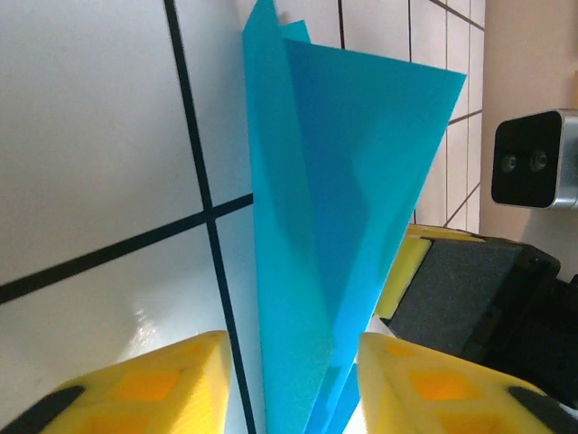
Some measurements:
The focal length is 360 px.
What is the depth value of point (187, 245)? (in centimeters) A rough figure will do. 11
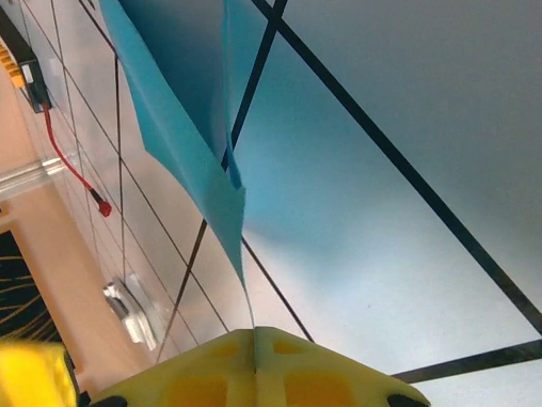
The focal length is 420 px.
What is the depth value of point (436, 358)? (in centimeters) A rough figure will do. 12
